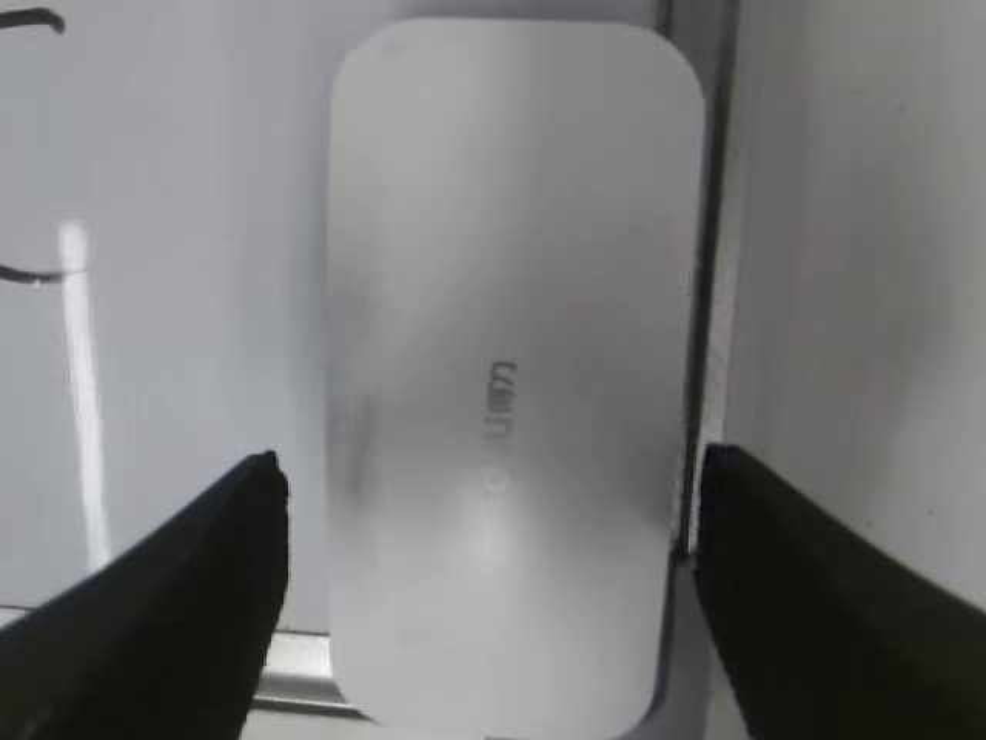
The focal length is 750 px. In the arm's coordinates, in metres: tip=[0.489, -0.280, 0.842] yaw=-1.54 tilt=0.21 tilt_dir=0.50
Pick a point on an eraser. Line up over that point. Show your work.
Eraser: pixel (518, 370)
Going straight down, the gripper lands at: (493, 477)
Gap right in the image ≈ 0.004 m
Gap up in the image ≈ 0.019 m
Image right, in the arm's axes = (cos(yaw), sin(yaw)) = (cos(-1.54), sin(-1.54)) = (0.031, -1.000)
Image up, in the arm's axes = (-sin(yaw), cos(yaw)) = (1.000, 0.031)
Move = gap right * image right + gap up * image up = 0.004 * (0.031, -1.000) + 0.019 * (1.000, 0.031) = (0.019, -0.003) m
Goal = tip + move = (0.489, -0.280) + (0.019, -0.003) = (0.508, -0.283) m
Length of the move = sqrt(0.019^2 + (-0.003)^2) = 0.019 m
Already lined up (within 0.02 m)? 0.019 < 0.02, so yes
